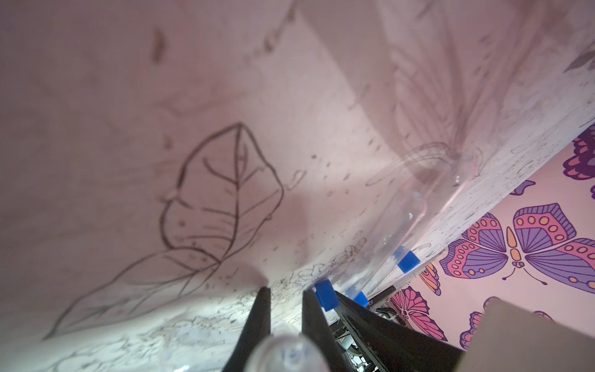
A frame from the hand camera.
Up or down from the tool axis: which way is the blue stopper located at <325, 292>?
Down
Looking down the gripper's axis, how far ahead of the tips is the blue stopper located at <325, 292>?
2.8 cm
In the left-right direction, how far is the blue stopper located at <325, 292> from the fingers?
Right: 2.4 cm
